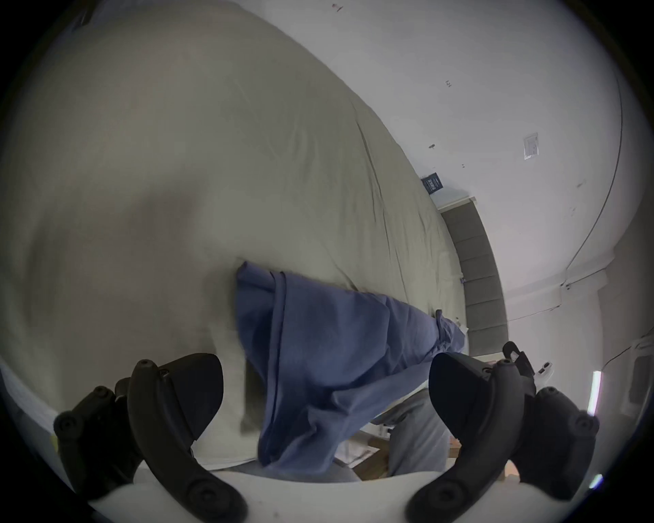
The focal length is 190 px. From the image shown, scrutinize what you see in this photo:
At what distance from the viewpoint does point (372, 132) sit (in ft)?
1.858

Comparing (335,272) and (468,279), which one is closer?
(335,272)

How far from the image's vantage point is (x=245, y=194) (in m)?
0.159

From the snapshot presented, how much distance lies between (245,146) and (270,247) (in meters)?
0.114

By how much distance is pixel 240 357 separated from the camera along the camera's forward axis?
0.394 ft

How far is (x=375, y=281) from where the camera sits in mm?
289

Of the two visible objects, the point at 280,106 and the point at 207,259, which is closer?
the point at 207,259

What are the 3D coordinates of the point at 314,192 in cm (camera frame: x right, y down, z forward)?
(-1.6, -8.8, 23.5)

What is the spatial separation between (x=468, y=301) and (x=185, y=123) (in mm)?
1377

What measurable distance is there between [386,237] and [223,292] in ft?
1.027

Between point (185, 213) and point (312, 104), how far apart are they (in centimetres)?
34.4

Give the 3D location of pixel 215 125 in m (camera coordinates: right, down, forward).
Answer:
(-0.115, -0.140, 0.144)

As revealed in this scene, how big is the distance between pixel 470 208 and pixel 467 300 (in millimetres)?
702

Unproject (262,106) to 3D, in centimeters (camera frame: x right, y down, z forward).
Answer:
(-8.8, -21.4, 20.0)

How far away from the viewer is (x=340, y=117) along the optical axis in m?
0.388

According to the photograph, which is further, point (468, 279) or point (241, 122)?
point (468, 279)

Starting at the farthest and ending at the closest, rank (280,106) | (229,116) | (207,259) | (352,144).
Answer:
(352,144)
(280,106)
(229,116)
(207,259)

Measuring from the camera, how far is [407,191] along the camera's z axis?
0.650 m

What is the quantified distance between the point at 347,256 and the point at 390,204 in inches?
10.72

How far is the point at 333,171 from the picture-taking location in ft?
0.932

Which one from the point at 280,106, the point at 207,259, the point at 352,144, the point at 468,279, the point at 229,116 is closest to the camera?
the point at 207,259

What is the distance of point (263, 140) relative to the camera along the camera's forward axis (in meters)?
0.189

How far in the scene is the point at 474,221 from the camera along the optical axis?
1.121 m
